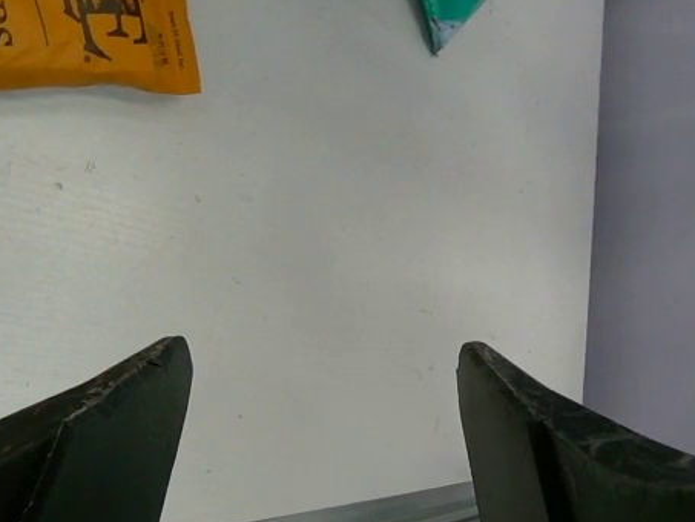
Give the depth of the surface at (424, 99) relative to the camera. Reply in plain English.
Answer: 528 mm or so.
Give the depth of the surface at (364, 300) relative to the camera. Reply in plain English.
Answer: 470 mm or so.
Give the depth of the surface at (281, 307) relative to the camera. Reply in plain English.
Answer: 411 mm or so.
Give the depth of the surface at (632, 294) relative to the camera. Reply in plain English.
Answer: 797 mm or so.
Give the depth of the surface at (172, 269) relative to the camera. Reply in plain English.
Answer: 352 mm or so.
Give the depth of the surface at (230, 52) relative to the camera. Reply in plain English.
Answer: 384 mm or so.
please estimate depth for the surface at (665, 102)
Reply in plain English.
Answer: Looks like 804 mm.
